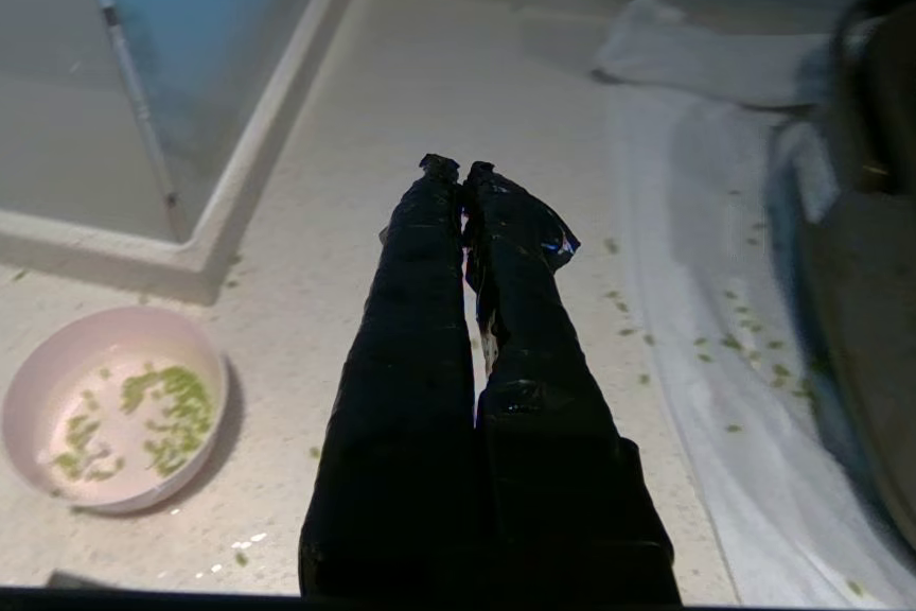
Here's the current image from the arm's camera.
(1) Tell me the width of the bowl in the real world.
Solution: 4.8 inches
